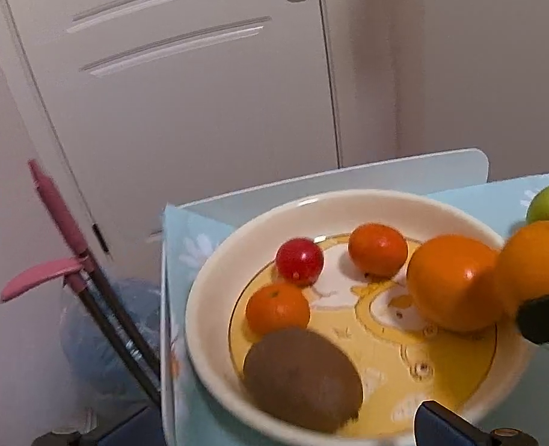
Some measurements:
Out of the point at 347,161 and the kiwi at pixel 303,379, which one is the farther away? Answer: The point at 347,161 is more distant.
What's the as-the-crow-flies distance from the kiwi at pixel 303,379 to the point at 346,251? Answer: Straight line: 0.137 metres.
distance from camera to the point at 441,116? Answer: I'd say 1.013 metres.
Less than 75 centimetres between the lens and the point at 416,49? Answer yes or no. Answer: no
